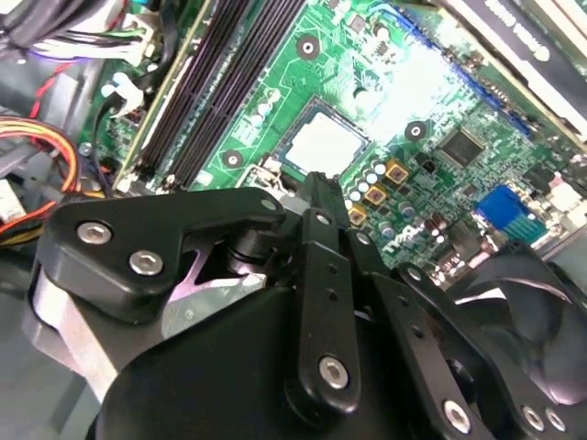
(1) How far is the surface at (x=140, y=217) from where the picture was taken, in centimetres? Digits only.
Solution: 8
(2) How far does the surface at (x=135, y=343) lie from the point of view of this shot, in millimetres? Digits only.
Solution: 68
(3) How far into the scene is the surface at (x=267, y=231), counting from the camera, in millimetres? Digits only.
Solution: 111
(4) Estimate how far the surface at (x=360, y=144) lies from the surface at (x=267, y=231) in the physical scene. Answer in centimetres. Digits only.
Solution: 11
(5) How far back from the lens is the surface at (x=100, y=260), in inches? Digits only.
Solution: 3
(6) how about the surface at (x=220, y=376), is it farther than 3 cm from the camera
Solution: Yep.
